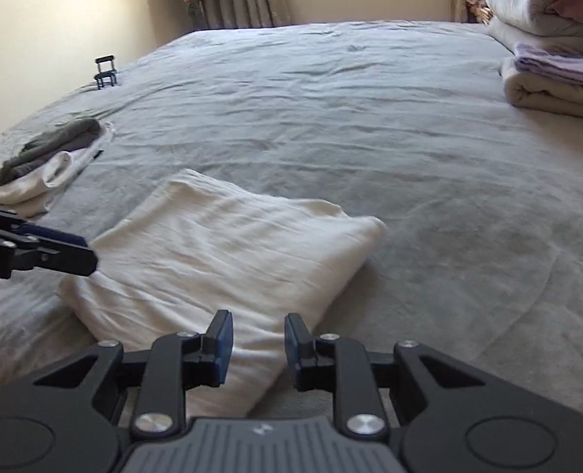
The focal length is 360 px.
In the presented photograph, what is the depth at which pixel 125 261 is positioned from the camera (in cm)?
23.7

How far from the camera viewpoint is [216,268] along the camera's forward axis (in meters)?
0.223

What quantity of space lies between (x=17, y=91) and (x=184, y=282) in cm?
188.3

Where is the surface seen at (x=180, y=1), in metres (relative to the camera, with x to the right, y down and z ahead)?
(-0.820, -1.826, 2.259)

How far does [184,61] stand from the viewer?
1090 mm

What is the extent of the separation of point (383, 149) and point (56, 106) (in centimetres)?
108.1

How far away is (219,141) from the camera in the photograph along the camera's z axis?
17.43 inches

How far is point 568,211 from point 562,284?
98 millimetres

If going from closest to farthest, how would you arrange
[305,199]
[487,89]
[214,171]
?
1. [305,199]
2. [214,171]
3. [487,89]

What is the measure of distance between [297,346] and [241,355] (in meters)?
0.079

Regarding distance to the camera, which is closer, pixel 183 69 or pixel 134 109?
pixel 134 109

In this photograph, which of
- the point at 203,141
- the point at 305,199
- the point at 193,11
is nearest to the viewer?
the point at 305,199

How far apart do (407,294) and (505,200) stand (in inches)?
5.69

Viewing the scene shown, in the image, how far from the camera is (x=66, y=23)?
149.6 centimetres

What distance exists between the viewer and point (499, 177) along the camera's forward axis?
0.991ft

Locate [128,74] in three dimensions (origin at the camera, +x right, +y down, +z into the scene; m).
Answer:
(-0.596, -0.607, 1.146)

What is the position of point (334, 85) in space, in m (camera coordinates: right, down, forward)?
(0.079, -0.264, 0.589)

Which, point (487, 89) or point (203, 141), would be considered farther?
point (487, 89)

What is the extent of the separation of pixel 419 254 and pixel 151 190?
0.280 metres

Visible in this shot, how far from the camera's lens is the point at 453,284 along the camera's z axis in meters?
0.215

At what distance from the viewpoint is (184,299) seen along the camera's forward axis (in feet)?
0.679

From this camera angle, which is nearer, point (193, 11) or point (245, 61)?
point (245, 61)

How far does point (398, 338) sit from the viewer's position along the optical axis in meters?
0.189
